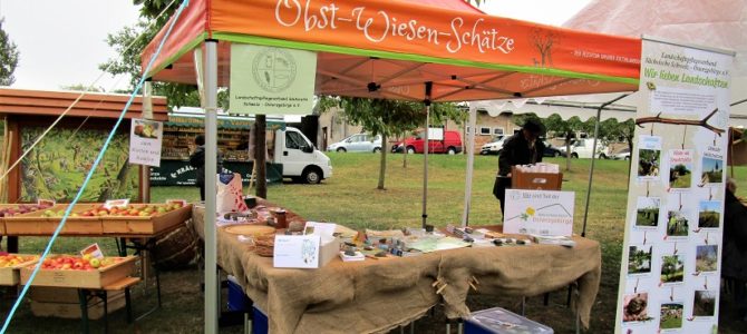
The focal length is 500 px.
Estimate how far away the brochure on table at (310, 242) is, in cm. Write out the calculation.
Endpoints: (273, 245), (339, 245)
Real size ≈ 33.6 cm
Apparent size = 339 - 273 = 66 px
Depth = focal length × real size / apparent size = 500 × 33.6 / 66 = 254.5 cm
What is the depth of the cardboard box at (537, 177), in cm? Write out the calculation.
Endpoints: (512, 177), (562, 181)
Real size ≈ 38.2 cm
Apparent size = √((562 - 512)² + (181 - 177)²) = 50 px
Depth = focal length × real size / apparent size = 500 × 38.2 / 50 = 382.0 cm
